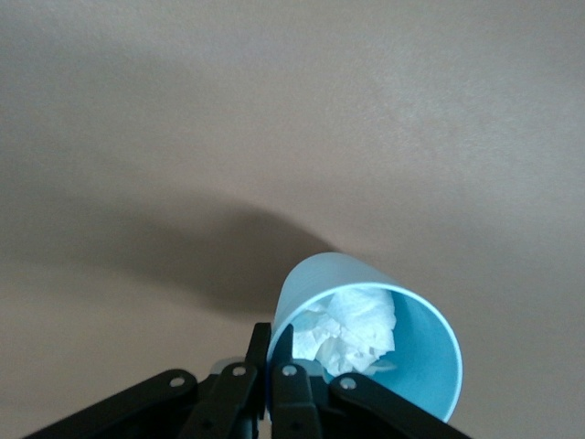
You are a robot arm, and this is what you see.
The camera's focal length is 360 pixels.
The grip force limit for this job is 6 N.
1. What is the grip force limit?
The grip force limit is 6 N.
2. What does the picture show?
A black gripper is at the rim of a light blue cup with crumpled white material inside, over a plain greyish surface.
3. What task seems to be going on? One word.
Grasping
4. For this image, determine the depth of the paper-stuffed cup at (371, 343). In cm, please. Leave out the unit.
17.6
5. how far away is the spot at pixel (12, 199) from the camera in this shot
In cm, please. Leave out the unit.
19.4
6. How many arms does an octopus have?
An octopus has eight arms.
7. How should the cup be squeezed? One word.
Gently
